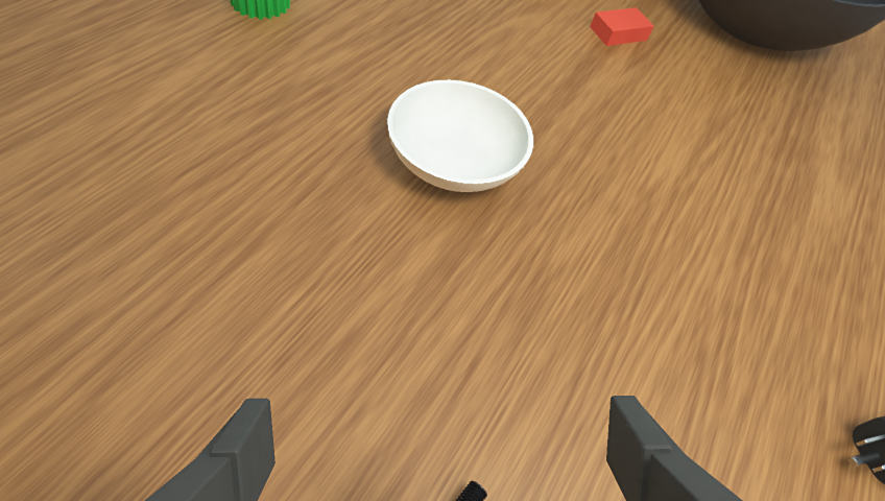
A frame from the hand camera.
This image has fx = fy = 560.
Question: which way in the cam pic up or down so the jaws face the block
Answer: up

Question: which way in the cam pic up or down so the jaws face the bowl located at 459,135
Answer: up

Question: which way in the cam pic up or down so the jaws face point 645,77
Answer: up

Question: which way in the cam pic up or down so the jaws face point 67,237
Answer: up

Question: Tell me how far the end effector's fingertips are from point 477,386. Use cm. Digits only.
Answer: 15.4

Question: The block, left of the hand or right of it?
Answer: right

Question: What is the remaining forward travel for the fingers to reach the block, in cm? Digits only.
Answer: 39.0

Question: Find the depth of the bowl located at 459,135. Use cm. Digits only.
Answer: 38.2

